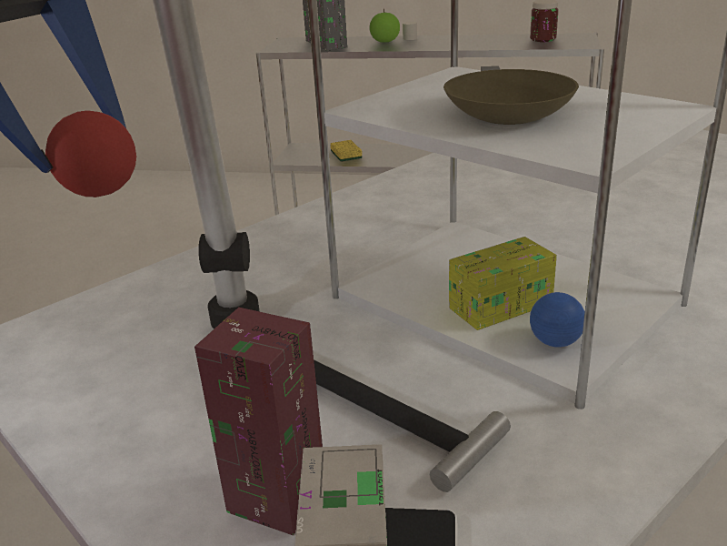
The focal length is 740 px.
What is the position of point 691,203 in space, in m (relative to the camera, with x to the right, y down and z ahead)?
(0.574, -0.122, 1.298)

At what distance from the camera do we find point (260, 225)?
4.305ft

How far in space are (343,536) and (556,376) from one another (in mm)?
453

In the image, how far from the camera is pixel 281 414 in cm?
63.3

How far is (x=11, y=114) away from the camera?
0.51 meters

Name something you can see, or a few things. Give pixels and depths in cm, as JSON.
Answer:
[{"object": "box", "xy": [261, 412], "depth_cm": 63.3}, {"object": "hammer", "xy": [423, 426], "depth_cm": 78.9}, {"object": "bowl", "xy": [511, 93], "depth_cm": 93.5}]

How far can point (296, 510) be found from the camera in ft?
2.27

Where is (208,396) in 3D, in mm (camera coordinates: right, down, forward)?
(-137, 109, 653)

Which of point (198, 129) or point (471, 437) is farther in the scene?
point (198, 129)

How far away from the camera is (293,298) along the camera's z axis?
3.545 ft

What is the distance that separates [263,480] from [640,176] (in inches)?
40.71

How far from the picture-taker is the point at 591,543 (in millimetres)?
670

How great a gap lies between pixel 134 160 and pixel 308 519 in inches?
11.14

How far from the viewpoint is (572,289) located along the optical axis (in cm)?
102.9

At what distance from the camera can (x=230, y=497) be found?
71.0 cm

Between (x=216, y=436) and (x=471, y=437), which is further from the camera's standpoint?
(x=471, y=437)

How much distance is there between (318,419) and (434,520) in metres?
0.14

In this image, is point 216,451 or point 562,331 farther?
point 562,331
